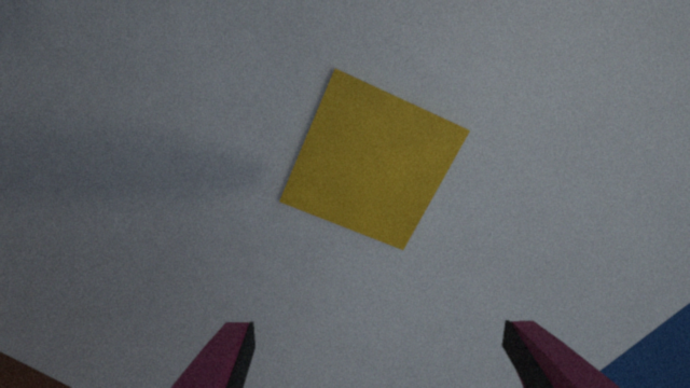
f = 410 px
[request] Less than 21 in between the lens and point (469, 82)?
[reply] Yes.
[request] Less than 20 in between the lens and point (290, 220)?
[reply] Yes.
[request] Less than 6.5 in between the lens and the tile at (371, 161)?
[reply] No.
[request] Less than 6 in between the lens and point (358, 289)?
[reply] No.
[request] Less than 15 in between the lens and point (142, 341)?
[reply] Yes.
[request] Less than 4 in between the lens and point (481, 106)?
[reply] No.
